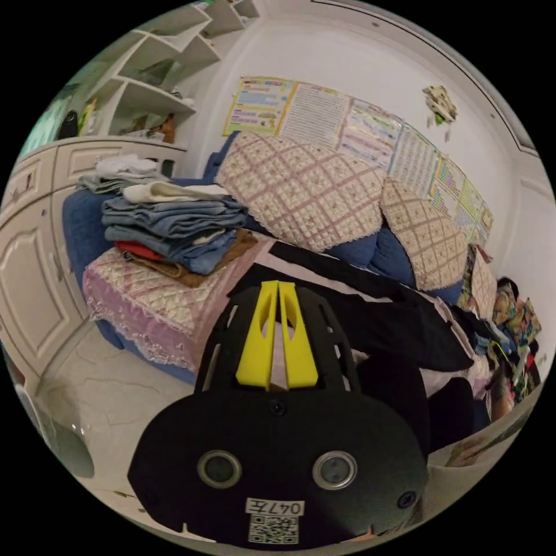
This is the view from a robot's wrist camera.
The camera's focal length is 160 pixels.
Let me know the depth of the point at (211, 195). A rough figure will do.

39 centimetres.

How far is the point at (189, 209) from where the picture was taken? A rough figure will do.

34 centimetres.

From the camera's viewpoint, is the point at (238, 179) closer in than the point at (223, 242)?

No.

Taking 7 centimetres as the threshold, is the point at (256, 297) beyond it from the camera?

Yes.

